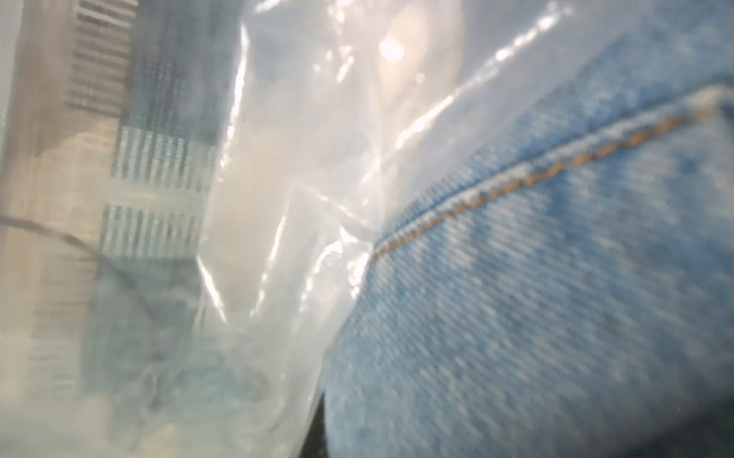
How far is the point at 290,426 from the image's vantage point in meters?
0.40

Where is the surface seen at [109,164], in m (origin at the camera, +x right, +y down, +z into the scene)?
(-0.375, -0.090, 0.530)

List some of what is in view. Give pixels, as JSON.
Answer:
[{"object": "denim trousers", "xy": [585, 295]}]

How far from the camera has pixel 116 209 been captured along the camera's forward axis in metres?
0.56

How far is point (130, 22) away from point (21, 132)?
193mm

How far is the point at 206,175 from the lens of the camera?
1.962ft

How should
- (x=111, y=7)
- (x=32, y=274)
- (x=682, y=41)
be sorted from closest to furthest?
(x=682, y=41)
(x=111, y=7)
(x=32, y=274)

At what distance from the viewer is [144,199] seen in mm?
569

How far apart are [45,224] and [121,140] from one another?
15.3cm

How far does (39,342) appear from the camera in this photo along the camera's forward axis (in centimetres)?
55.1

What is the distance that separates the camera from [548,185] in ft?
0.19

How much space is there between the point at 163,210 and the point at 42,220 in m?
0.15

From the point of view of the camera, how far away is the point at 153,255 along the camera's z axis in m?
0.57

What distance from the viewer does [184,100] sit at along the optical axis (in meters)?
0.55

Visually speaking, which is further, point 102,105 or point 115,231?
point 115,231

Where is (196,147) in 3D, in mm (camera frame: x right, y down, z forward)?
(-273, -124, 580)

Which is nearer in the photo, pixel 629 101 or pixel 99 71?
pixel 629 101

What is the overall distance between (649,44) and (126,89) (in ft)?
2.03
